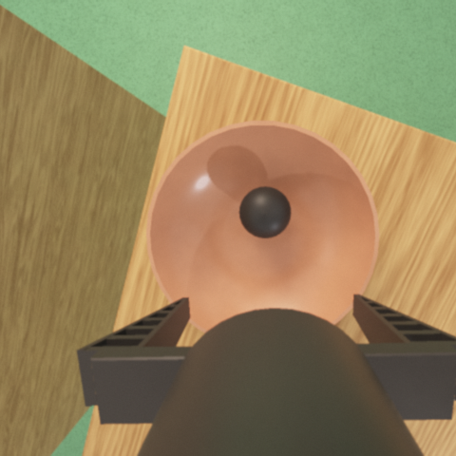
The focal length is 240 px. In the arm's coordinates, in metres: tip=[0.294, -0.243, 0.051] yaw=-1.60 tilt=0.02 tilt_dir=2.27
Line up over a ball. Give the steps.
Ball: at (265, 212)
Where the gripper would land: (270, 254)
Error right in the picture ≈ -0.003 m
Error up in the picture ≈ 0.044 m
Picture right, in the arm's axes = (cos(yaw), sin(yaw)) = (cos(-1.60), sin(-1.60)) = (-0.029, -1.000)
Picture up, in the arm's axes = (-sin(yaw), cos(yaw)) = (1.000, -0.029)
Move = error right * picture right + error up * picture up = -0.003 * (-0.029, -1.000) + 0.044 * (1.000, -0.029) = (0.044, 0.002) m
Goal = tip + move = (0.294, -0.243) + (0.044, 0.002) = (0.338, -0.241) m
Distance to move = sqrt(0.044^2 + 0.002^2) = 0.044 m
Lined up before moving (within 0.02 m)? 0.044 >= 0.02, so no
